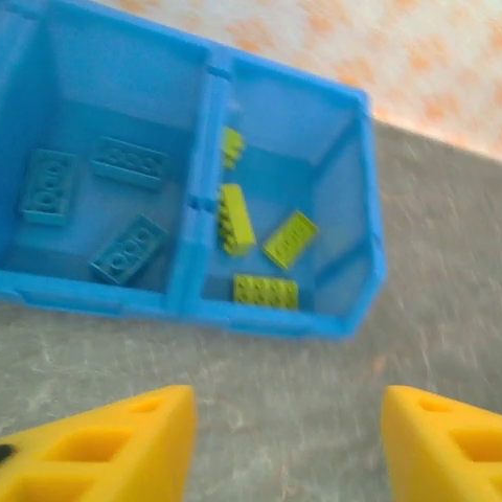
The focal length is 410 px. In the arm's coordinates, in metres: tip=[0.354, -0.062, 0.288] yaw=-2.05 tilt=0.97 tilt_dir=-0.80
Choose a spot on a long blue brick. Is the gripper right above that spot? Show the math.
Long blue brick: at (121, 161)
Going straight down, the gripper lands at: (147, 437)
Error right in the image ~ -0.057 m
Error up in the image ~ 0.235 m
Image right, in the arm's axes = (cos(yaw), sin(yaw)) = (cos(-2.05), sin(-2.05)) = (-0.461, -0.887)
Image up, in the arm's axes = (-sin(yaw), cos(yaw)) = (0.887, -0.461)
Move = error right * image right + error up * image up = -0.057 * (-0.461, -0.887) + 0.235 * (0.887, -0.461) = (0.235, -0.058) m
New position = tip + move = (0.354, -0.062) + (0.235, -0.058) = (0.589, -0.120) m
Length of the move = sqrt(0.235**2 + (-0.058)**2) = 0.242 m
Lined up (within 0.02 m)? 0.242 >= 0.02, so no
